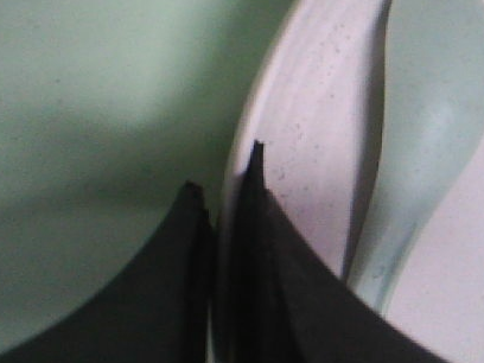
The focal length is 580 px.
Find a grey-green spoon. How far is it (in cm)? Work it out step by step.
Pixel: (440, 63)
Edge pixels: (382, 132), (476, 147)
Apparent span = √((476 − 382)² + (147 − 132)²) = 95 px
Real span ≈ 2.8 cm
Distance from the camera = focal length × real span / apparent span = 580 × 2.8 / 95 = 17.1 cm
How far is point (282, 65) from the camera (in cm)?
13.6
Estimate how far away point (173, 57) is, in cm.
13.9
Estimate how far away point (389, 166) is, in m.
0.159
